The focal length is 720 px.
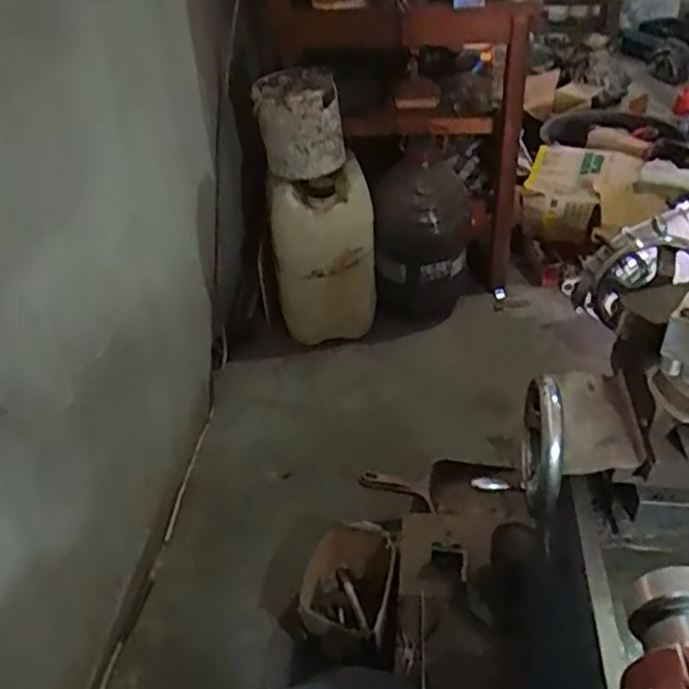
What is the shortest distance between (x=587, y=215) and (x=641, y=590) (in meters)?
1.76

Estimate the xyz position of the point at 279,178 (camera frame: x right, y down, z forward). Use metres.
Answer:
(-0.158, -0.403, 1.732)

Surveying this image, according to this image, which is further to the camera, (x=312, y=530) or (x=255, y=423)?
(x=255, y=423)

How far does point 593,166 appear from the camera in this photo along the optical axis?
7.156 ft

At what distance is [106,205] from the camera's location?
3.536ft

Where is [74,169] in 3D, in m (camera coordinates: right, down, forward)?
(-0.354, -0.230, 0.937)

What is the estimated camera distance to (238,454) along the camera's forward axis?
63.64 inches

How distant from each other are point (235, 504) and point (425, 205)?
82.8 centimetres

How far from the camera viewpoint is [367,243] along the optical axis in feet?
5.82

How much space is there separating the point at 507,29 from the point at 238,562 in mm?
1348

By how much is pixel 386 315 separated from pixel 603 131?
1.20 meters

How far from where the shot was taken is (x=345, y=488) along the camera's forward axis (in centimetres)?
144.8

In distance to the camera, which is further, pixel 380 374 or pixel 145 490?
pixel 380 374

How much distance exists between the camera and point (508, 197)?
75.29 inches

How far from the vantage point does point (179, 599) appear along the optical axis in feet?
4.31

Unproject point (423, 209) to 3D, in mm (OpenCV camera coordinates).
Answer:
(192, -328, 1742)

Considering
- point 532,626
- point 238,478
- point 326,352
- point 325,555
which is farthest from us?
point 326,352

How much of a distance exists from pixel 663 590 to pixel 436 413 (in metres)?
1.30

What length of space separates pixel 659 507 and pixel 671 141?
2050 mm

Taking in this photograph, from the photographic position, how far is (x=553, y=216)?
211.0 cm

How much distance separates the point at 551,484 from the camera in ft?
2.23

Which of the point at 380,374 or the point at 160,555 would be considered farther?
the point at 380,374

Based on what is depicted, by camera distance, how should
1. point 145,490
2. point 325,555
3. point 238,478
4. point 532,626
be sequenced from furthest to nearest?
point 238,478
point 145,490
point 325,555
point 532,626
